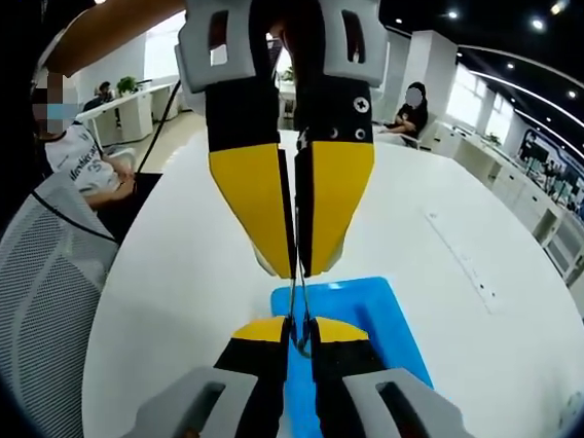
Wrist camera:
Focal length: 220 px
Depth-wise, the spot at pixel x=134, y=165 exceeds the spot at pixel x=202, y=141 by 28.2 cm.
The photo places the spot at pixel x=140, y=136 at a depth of 259.2 cm.
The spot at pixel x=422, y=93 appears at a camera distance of 158.6 cm.
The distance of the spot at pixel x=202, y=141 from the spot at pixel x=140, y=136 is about 305.6 cm.
